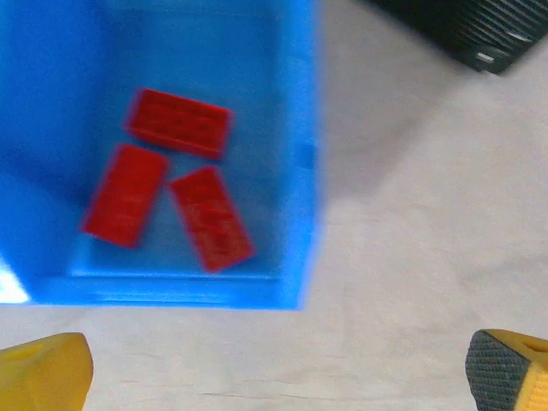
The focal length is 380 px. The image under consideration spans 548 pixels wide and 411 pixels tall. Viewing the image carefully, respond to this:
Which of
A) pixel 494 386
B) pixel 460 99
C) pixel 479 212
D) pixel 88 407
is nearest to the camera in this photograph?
pixel 494 386

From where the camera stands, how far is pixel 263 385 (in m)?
0.246

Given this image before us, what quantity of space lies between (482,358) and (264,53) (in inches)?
10.35

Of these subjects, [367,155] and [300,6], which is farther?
[367,155]

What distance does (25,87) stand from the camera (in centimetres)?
19.2

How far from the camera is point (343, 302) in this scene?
26.1 cm

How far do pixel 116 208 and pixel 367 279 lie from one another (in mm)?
175

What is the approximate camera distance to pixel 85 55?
0.253 meters

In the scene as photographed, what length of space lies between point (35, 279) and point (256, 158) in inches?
6.12

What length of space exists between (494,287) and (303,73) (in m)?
0.211

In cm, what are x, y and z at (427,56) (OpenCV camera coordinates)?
(12.5, -12.1, 31.0)

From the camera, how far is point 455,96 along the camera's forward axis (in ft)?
0.994

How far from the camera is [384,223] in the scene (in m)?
0.276

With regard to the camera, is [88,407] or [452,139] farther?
[452,139]

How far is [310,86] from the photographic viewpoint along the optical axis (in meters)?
0.172

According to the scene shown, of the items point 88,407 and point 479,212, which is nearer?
point 88,407

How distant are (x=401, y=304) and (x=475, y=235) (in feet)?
0.253

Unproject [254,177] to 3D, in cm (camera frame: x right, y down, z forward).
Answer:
(-1.4, -2.0, 27.4)

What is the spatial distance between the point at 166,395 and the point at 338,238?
0.153 m

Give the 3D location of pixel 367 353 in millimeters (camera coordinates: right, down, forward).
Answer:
(63, 99, 255)

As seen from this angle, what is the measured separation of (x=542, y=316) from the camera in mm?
268

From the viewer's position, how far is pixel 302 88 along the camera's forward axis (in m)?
0.171

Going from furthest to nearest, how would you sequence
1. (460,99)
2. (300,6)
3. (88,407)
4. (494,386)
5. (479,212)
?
(460,99) > (479,212) > (88,407) > (300,6) > (494,386)
